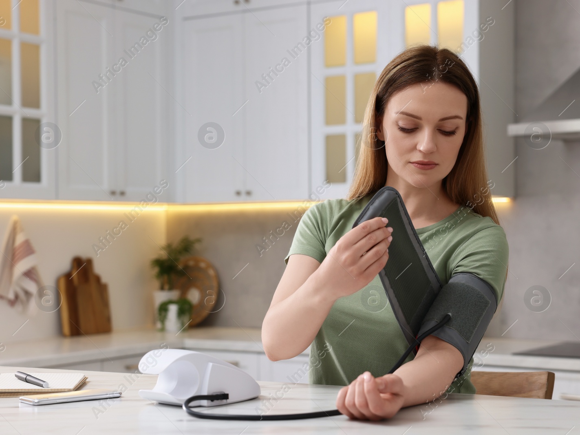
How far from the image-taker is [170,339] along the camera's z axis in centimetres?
307

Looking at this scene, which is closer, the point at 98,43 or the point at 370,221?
the point at 370,221

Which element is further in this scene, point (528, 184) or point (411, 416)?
point (528, 184)

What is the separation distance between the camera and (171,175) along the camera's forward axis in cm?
332

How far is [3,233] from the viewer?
9.40ft

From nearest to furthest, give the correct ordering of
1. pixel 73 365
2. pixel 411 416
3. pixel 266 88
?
pixel 411 416, pixel 73 365, pixel 266 88

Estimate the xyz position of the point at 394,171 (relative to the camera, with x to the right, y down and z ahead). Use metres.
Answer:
(0.18, -0.08, 1.24)

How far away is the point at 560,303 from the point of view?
2837 millimetres

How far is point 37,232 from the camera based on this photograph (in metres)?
3.01

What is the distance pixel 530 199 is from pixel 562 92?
1.49 feet

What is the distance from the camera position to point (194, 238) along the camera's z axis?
361cm

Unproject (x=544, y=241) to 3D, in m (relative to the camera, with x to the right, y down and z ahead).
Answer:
(1.02, 0.10, 2.87)

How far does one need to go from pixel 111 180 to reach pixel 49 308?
0.61m

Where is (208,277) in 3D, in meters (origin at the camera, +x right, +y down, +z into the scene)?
(-0.40, 0.29, 3.51)

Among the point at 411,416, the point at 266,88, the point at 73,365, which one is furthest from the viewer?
the point at 266,88

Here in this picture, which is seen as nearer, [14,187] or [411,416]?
[411,416]

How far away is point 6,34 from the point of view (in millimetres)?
2641

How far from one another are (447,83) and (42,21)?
6.89 ft

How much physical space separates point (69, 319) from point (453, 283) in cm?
240

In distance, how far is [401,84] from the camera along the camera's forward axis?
1.16m

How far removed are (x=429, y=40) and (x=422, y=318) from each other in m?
1.93

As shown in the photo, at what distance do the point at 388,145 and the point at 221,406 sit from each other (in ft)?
1.62

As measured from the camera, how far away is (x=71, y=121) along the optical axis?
287 centimetres
